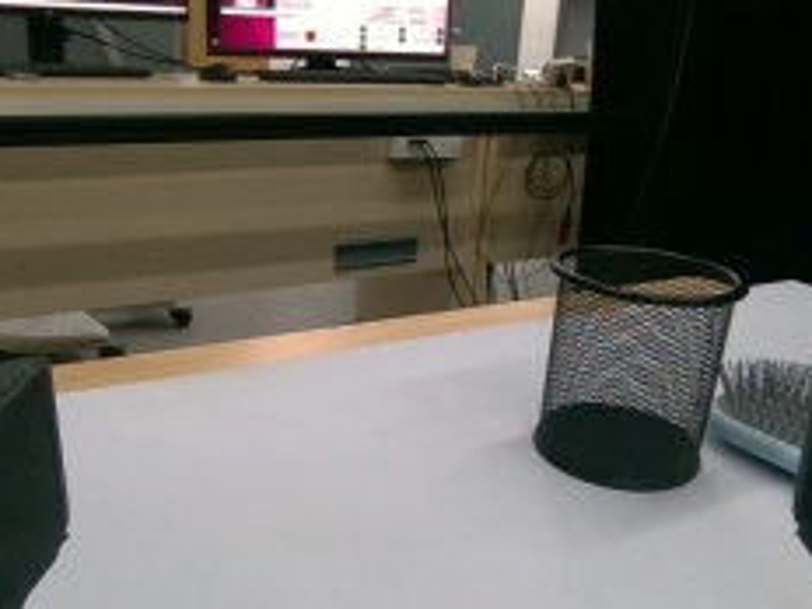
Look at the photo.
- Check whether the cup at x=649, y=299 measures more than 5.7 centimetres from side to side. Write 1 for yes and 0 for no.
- 1
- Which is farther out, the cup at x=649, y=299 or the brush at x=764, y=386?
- The brush
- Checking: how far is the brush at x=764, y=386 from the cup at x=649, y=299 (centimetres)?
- 13.9 centimetres
